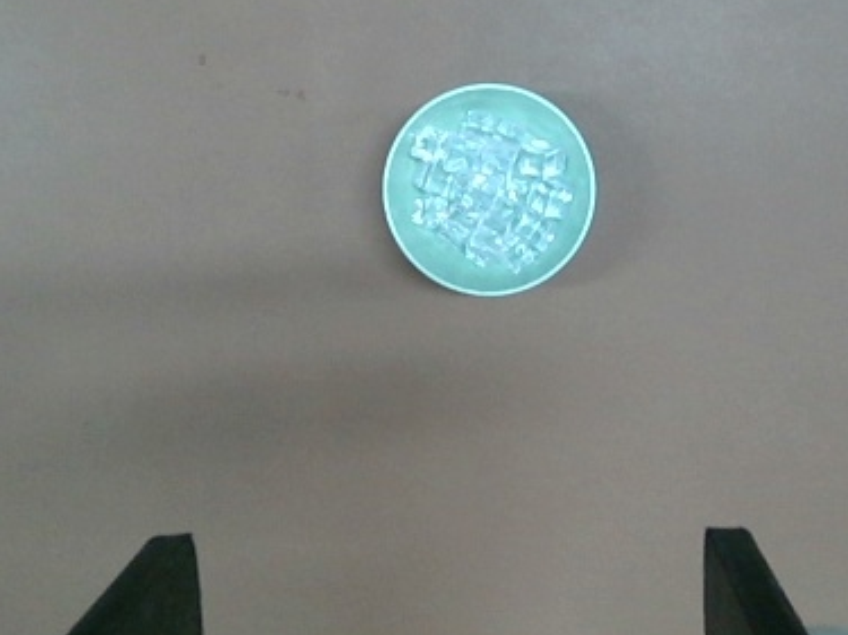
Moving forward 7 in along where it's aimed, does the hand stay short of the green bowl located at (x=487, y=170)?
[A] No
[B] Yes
[B]
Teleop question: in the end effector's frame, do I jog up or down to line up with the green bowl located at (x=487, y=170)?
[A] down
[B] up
[B]
